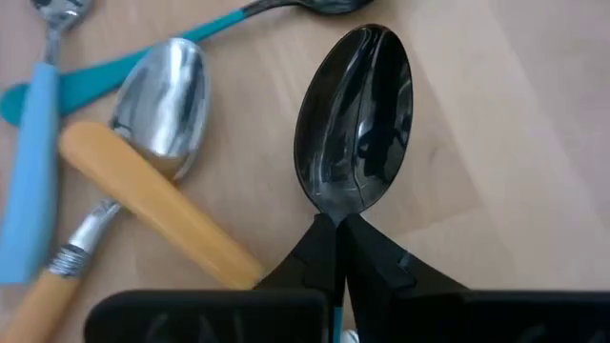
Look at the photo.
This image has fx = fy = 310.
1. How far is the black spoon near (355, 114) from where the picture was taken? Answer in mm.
The black spoon near (355, 114) sits about 106 millimetres away.
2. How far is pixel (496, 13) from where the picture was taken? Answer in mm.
Pixel (496, 13) sits about 153 millimetres away.
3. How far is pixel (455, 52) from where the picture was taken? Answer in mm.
Pixel (455, 52) sits about 147 millimetres away.
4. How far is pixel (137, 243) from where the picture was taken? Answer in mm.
Pixel (137, 243) sits about 121 millimetres away.
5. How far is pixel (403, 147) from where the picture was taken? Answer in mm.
Pixel (403, 147) sits about 112 millimetres away.
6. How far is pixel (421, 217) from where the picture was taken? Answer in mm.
Pixel (421, 217) sits about 127 millimetres away.
